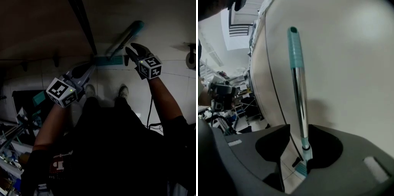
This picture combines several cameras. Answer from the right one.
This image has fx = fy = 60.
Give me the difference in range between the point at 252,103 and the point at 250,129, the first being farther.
1.7 ft
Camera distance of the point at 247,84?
7.3 ft
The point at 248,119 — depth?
5.3 ft
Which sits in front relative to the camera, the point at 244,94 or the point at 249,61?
The point at 249,61
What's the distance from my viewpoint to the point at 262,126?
4.3 ft
